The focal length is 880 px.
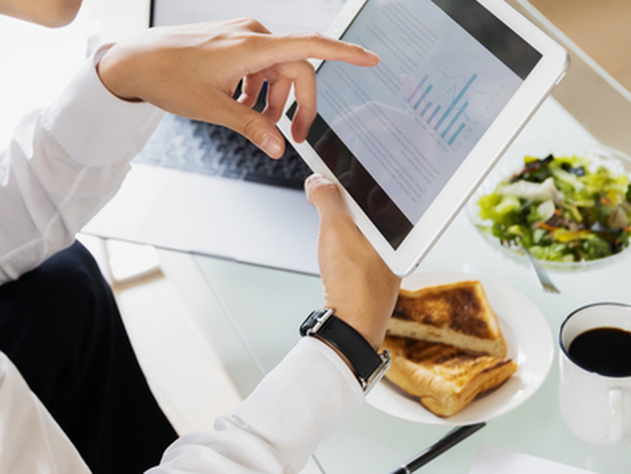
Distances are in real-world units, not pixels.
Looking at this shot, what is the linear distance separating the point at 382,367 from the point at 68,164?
52cm

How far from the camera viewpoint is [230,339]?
45.8 inches

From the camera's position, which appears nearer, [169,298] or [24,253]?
[24,253]

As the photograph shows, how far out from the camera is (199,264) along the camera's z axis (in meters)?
1.23

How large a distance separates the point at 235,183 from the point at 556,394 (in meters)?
0.59

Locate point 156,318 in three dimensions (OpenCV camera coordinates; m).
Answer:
(-0.37, 0.19, 2.03)

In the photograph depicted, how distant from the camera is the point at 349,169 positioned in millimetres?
973

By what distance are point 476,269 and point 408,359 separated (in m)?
0.26

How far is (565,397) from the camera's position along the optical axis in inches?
33.9

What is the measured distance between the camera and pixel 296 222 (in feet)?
4.13

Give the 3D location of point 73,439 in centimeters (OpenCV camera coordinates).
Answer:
(-35, 29, 127)

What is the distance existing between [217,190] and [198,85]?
339 mm

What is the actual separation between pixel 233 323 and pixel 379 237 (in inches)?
12.1

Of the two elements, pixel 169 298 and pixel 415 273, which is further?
pixel 169 298

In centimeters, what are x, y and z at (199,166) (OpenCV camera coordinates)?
(-18, -11, 137)

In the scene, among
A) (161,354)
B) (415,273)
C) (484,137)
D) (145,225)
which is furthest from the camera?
(161,354)

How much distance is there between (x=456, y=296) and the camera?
1.02 m

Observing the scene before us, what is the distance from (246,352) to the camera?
1.12 metres

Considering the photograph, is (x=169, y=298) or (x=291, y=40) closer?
(x=291, y=40)

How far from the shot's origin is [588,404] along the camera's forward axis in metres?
0.84

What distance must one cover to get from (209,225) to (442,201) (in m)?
0.50

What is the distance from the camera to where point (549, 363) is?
95 cm

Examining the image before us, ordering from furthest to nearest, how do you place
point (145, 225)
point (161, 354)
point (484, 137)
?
1. point (161, 354)
2. point (145, 225)
3. point (484, 137)
